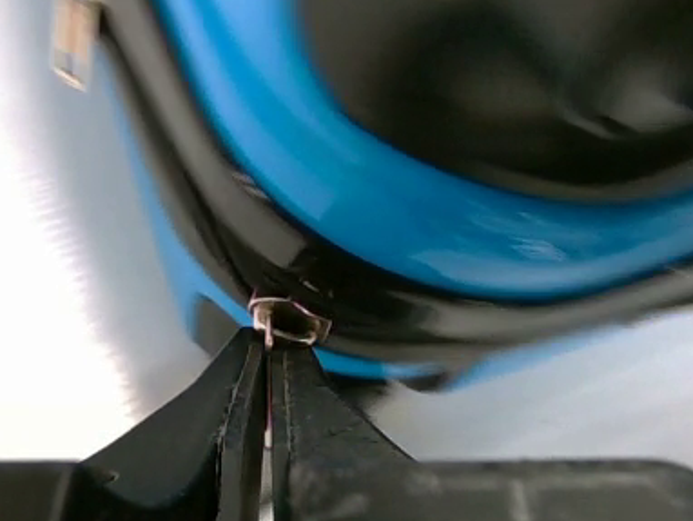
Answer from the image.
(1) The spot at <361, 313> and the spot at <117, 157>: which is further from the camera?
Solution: spot at <117, 157>
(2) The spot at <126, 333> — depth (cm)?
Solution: 24.2
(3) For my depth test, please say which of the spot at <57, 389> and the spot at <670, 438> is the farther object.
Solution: spot at <670, 438>
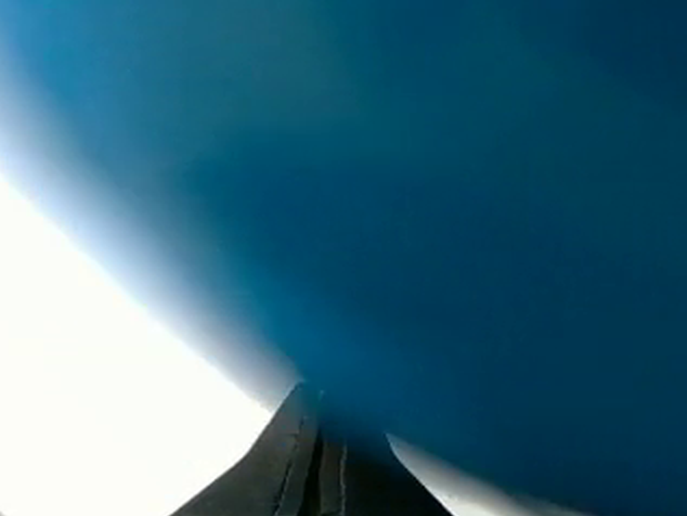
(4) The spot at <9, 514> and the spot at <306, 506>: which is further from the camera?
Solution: spot at <9, 514>
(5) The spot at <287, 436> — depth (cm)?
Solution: 11.5
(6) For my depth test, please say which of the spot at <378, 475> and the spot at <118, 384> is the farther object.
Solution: spot at <118, 384>
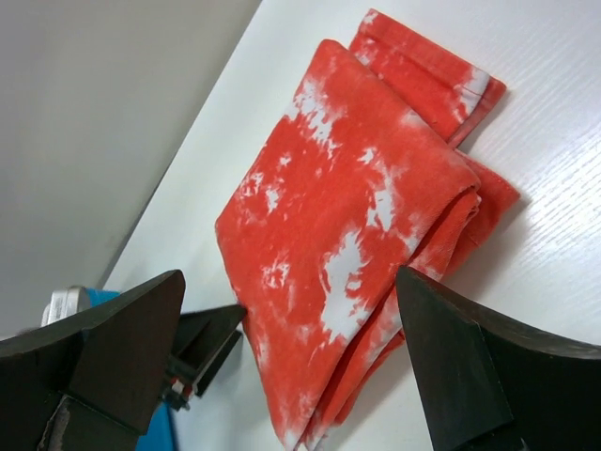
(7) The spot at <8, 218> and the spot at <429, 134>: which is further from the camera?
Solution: spot at <8, 218>
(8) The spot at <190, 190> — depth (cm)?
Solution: 57.6
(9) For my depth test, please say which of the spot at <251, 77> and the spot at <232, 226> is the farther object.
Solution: spot at <251, 77>
